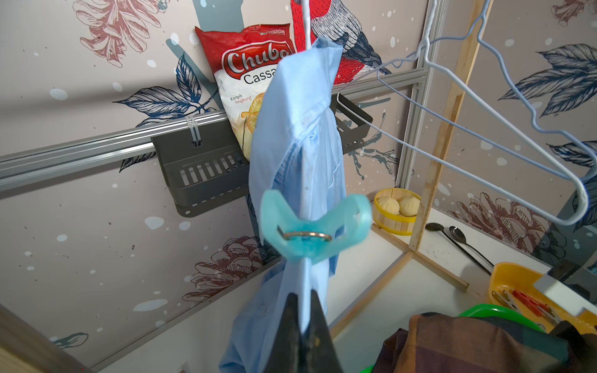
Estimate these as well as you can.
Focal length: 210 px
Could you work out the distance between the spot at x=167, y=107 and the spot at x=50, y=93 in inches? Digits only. 5.6
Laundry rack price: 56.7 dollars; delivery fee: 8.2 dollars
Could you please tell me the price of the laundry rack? 56.7 dollars
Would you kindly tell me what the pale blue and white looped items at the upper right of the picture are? They are clothes hangers.
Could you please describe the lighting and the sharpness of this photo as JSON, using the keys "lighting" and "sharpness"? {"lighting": "bright enough to see the scene clearly", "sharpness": "mostly clear"}
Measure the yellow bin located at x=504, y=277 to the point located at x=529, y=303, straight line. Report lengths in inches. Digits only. 2.2
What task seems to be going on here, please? The gripper seems to be handling a teal clip near a hanging light blue cloth, perhaps to hang up or take down laundry.
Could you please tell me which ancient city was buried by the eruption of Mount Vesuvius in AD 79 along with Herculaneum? Pompeii
